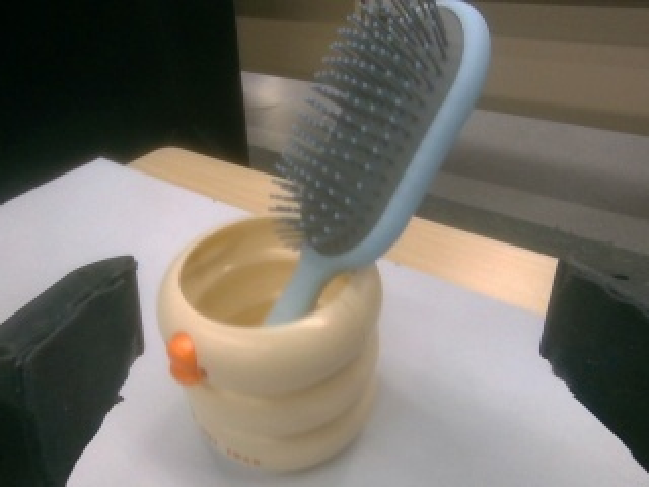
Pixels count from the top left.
Q1. How far back from the lens is the cup near (x=274, y=370)? Tell me briefly.
A1. 17.1 cm, roughly.

Q2. I need to know: is the surface at (x=67, y=354) over 3 cm from the camera? Answer yes or no.
A2. Yes

Q3. Which one is deeper in the image, the surface at (x=94, y=402) or the surface at (x=554, y=220)? Tell me briefly.
A3. My answer is the surface at (x=554, y=220).

Q4. How far from the camera would you say the surface at (x=339, y=250) is? Tell me briefly.
A4. It's 17.1 cm away.

Q5. What is the distance between the camera and the surface at (x=544, y=250)? Tell me briefly.
A5. Roughly 145.5 cm.

Q6. Tell me how far into the scene the surface at (x=629, y=112) sits, measured from the camera. Tell me briefly.
A6. Around 130.4 cm.

